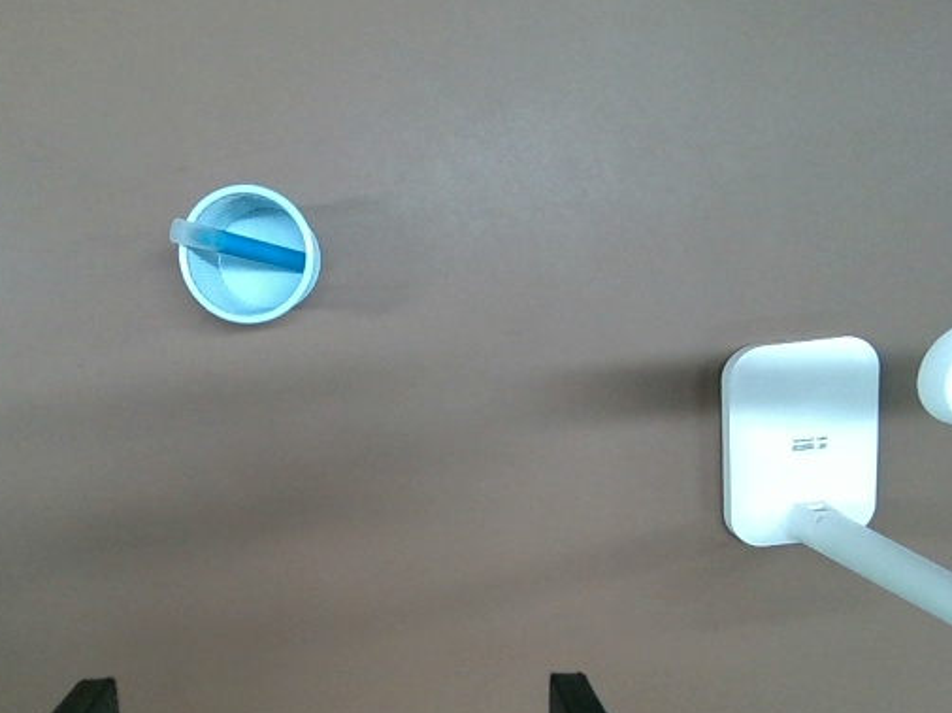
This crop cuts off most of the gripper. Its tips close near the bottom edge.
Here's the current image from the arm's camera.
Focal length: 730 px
The separation between the fingertips and the light blue cup at (242, 291) measures 442 millimeters.
